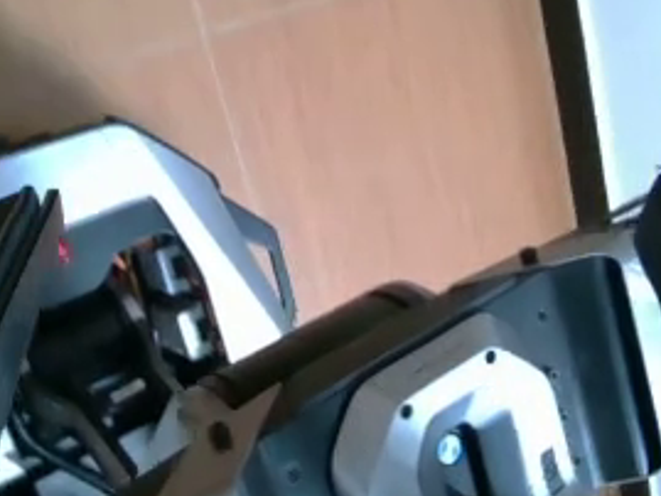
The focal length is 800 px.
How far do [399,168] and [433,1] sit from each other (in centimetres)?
33.7

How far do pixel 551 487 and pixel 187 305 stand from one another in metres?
0.743

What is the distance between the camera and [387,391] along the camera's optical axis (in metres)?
0.391

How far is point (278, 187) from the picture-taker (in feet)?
4.643

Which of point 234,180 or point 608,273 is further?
point 234,180

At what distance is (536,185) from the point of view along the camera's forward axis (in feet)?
6.028

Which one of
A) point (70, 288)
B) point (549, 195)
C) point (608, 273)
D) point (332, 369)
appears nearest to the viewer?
point (332, 369)

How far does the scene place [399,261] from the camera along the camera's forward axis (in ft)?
5.285

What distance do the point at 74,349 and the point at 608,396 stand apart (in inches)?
27.48

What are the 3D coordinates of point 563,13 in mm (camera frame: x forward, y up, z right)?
(1751, 507, 498)

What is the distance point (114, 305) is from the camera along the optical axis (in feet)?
3.399

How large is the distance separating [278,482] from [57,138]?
0.677m

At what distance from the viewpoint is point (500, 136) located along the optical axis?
1746 millimetres

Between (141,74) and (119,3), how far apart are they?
0.362 feet

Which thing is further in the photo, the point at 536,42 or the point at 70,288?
the point at 536,42

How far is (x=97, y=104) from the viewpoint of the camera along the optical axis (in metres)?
1.198

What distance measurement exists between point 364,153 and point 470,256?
0.370 m

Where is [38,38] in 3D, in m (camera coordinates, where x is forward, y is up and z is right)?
(1.135, 0.304, -0.423)

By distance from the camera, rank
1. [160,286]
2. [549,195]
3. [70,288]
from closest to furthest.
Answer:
1. [70,288]
2. [160,286]
3. [549,195]

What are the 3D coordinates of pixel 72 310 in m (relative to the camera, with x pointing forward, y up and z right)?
(0.997, -0.078, -0.326)

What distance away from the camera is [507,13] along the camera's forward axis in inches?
67.76

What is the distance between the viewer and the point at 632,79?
5.562 feet
